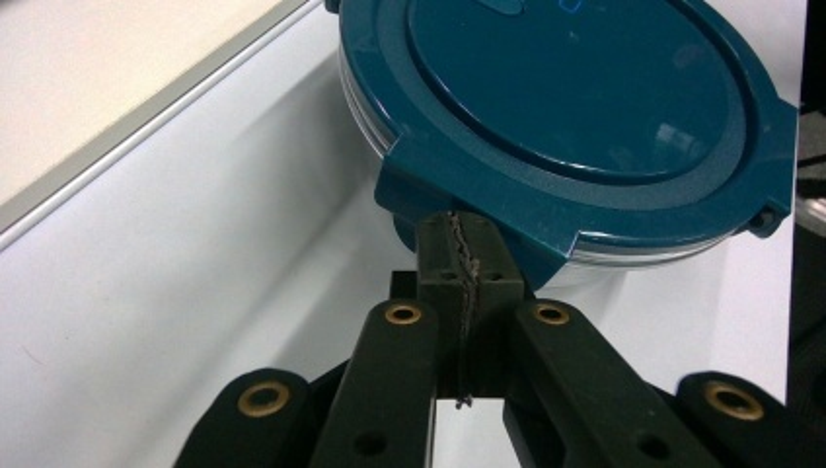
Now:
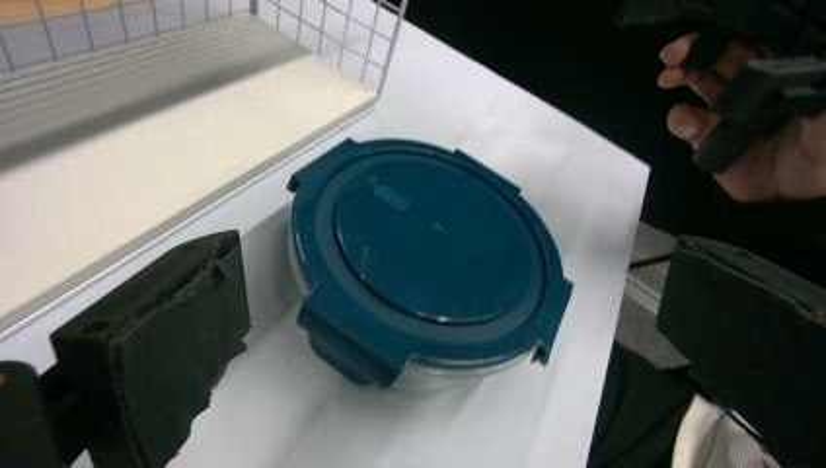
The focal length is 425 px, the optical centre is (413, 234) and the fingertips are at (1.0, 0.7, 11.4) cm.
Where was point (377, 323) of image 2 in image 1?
[513, 187]
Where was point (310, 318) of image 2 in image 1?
[399, 188]
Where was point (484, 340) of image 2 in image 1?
[678, 204]
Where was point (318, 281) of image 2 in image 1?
[404, 129]
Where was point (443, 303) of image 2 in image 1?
[604, 148]
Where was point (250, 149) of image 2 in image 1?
out of view
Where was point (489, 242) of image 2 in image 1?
[653, 56]
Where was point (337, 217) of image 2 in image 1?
[413, 28]
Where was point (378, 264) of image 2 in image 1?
[492, 94]
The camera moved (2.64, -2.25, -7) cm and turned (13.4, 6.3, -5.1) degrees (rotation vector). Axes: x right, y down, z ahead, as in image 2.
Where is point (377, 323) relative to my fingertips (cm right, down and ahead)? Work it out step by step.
In image 1: (513, 187)
Lens distortion: small
With the camera's turn undone = (513, 187) rotated by (-13.4, -6.3, 5.1) degrees = (464, 294)
Shift in x = 464 − 377 = 87 px
Pixels from centre = 464 − 413 = 51 px
Depth = (focal length × move right − pixels from centre × move ahead) ÷ shift = (425 × 2.64 − 51 × (-7)) ÷ 87 = (1122 − (-357)) ÷ 87 = 1479 ÷ 87 = 17.0 cm
Right of the camera = (x − centre x) × depth ÷ focal length = (377 − 413) × 17.0 ÷ 425 = -1.4 cm
Down from the camera = (y − centre y) × depth ÷ focal length = (323 − 234) × 17.0 ÷ 425 = 3.6 cm
From the fingertips = (right, down, depth) − fingertips = (-1.4, 3.6, 17.0) − (1.0, 0.7, 11.4) = (-2.4, 2.9, 5.6) cm
Between the fingers? no
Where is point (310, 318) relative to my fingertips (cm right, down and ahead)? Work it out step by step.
In image 1: (399, 188)
Lens distortion: small
With the camera's turn undone = (399, 188) rotated by (-13.4, -6.3, 5.1) degrees = (351, 285)
Shift in x = 351 − 310 = 41 px
Pixels from centre = 351 − 413 = -62 px
Depth = (focal length × move right − pixels from centre × move ahead) ÷ shift = (425 × 2.64 − (-62) × (-7)) ÷ 41 = (1122 − 434) ÷ 41 = 688 ÷ 41 = 16.8 cm
Right of the camera = (x − centre x) × depth ÷ focal length = (310 − 413) × 16.8 ÷ 425 = -4.1 cm
Down from the camera = (y − centre y) × depth ÷ focal length = (318 − 234) × 16.8 ÷ 425 = 3.3 cm
From the fingertips = (right, down, depth) − fingertips = (-4.1, 3.3, 16.8) − (1.0, 0.7, 11.4) = (-5.1, 2.6, 5.4) cm
Between the fingers? no
